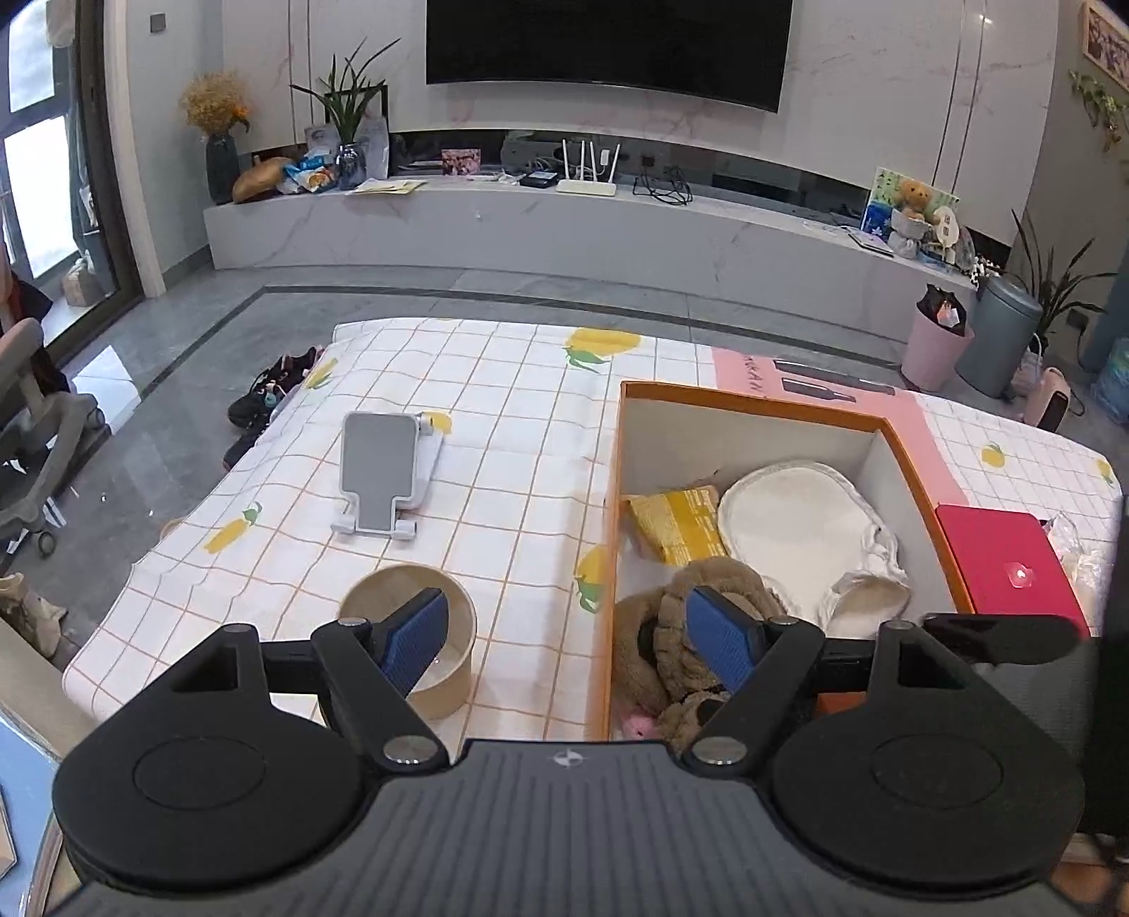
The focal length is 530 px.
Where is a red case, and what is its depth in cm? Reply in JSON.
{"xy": [1010, 565], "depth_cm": 24.5}
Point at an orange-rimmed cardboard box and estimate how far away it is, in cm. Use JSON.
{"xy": [756, 406], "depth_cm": 36.1}
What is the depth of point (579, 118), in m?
1.553
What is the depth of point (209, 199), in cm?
179.8
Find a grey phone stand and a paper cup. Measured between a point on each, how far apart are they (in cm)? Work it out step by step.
Grey phone stand: pixel (385, 473), depth ≈ 38.5 cm
Paper cup: pixel (459, 680), depth ≈ 24.0 cm
Offset in the image plane ≈ 13.2 cm
Depth offset = 38.5 - 24.0 = 14.5 cm
Total distance = √(offset in the image plane² + depth offset²) = √(13.2² + 14.5²) = 19.6 cm
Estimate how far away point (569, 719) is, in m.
0.296
